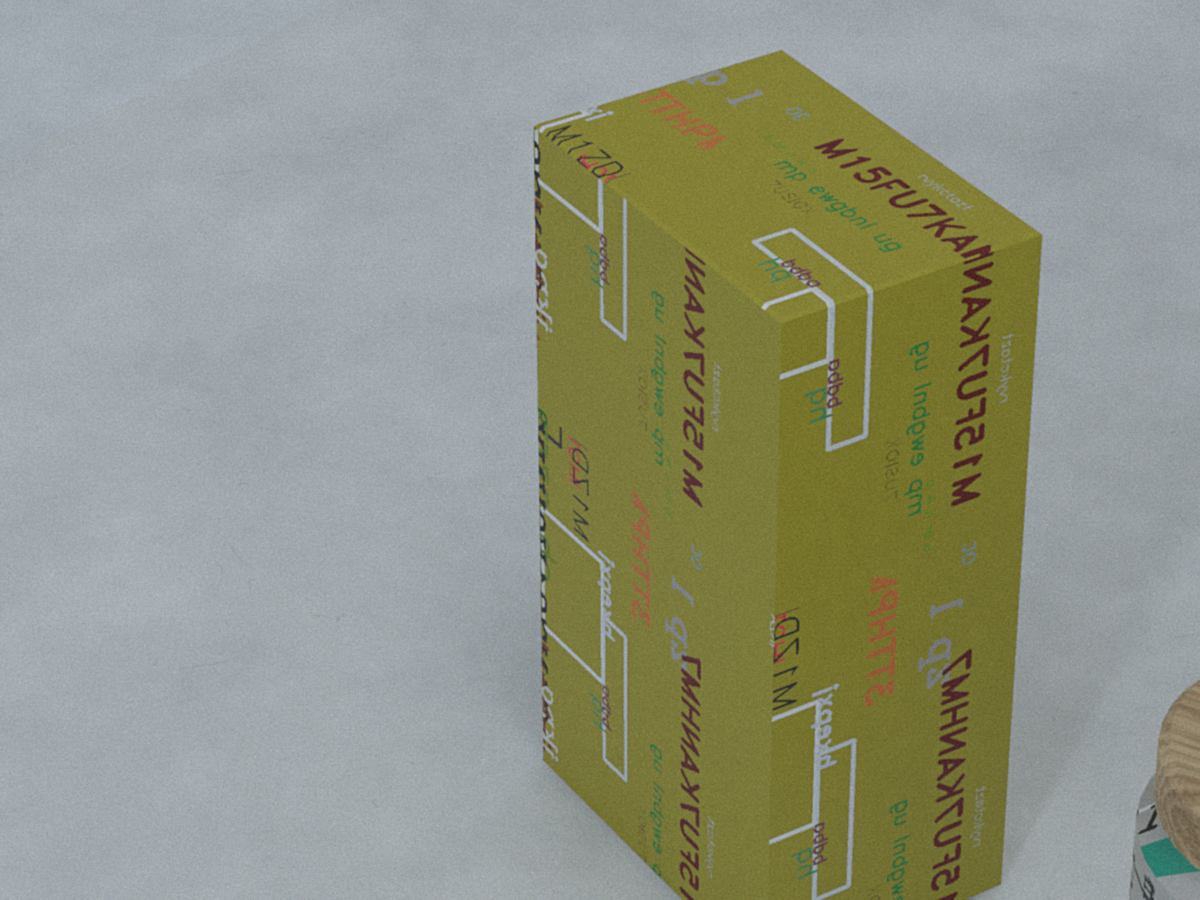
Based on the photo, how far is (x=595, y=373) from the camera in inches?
33.38

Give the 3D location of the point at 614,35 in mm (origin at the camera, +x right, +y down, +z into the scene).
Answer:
(4, -124, 1225)

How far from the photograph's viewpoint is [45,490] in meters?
1.023

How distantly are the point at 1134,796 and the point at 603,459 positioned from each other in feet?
0.507

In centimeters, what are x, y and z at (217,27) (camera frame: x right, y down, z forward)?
(-23.9, -26.4, 255.7)

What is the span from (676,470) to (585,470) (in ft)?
0.133

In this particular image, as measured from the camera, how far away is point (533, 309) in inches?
43.08

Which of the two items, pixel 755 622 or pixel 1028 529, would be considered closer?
pixel 755 622

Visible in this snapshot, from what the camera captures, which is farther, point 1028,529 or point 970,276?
point 1028,529

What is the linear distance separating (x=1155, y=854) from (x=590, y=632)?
0.190 metres

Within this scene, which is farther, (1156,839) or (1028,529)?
(1028,529)

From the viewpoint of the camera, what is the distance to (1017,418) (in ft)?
2.699

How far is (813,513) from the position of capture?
80.4cm

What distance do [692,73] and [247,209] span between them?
0.148 meters

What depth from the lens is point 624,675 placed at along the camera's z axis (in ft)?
2.884

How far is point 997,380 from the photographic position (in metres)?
0.814

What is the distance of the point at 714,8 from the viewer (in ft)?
4.066
